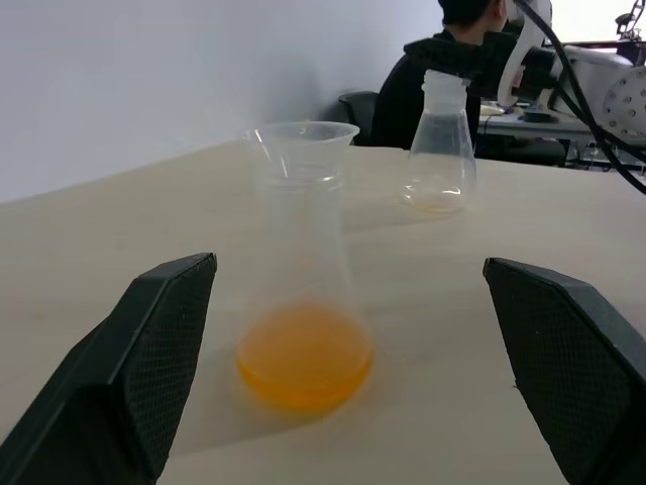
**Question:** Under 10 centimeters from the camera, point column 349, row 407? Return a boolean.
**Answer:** false

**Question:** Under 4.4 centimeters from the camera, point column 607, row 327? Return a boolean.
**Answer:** false

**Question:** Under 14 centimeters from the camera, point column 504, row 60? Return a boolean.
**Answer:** false

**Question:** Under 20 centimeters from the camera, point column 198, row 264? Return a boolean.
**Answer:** true

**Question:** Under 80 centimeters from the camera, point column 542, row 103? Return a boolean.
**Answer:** true

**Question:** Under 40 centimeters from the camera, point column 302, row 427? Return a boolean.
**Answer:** true

